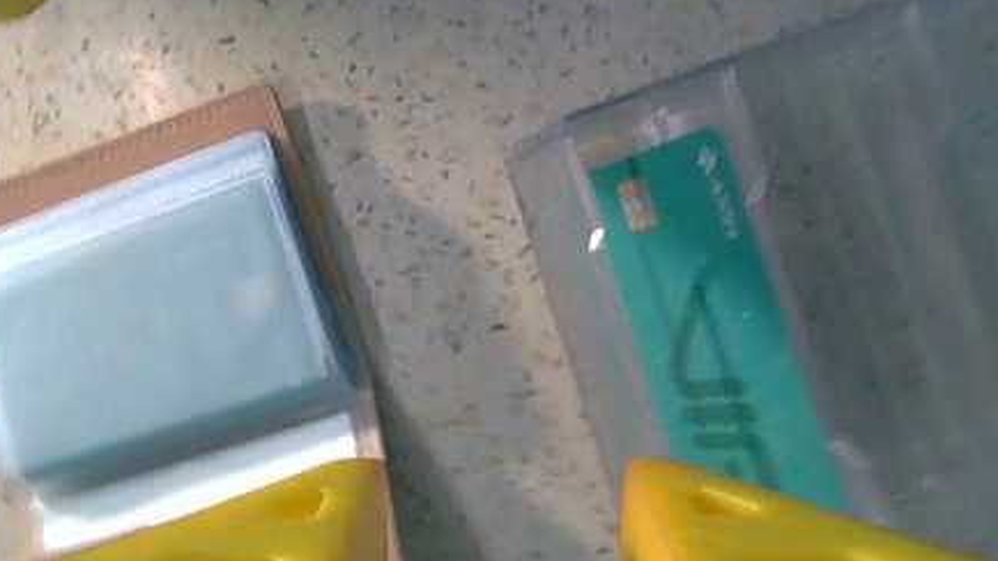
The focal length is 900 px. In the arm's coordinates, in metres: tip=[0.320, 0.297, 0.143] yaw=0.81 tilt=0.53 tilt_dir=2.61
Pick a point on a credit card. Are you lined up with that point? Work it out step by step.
Credit card: pixel (695, 311)
Spot straight below the gripper: (571, 339)
Error right in the image ≈ 0.028 m
Error up in the image ≈ 0.010 m
Image right, in the arm's axes = (cos(yaw), sin(yaw)) = (cos(0.81), sin(0.81)) = (0.689, 0.724)
Image up, in the arm's axes = (-sin(yaw), cos(yaw)) = (-0.724, 0.689)
Move = error right × image right + error up × image up = 0.028 × (0.689, 0.724) + 0.010 × (-0.724, 0.689) = (0.012, 0.027) m
Goal = tip + move = (0.320, 0.297) + (0.012, 0.027) = (0.332, 0.324) m
Distance to move = √(0.012² + 0.027²) = 0.030 m
Lined up (within 0.02 m)? 0.030 ≥ 0.02, so no
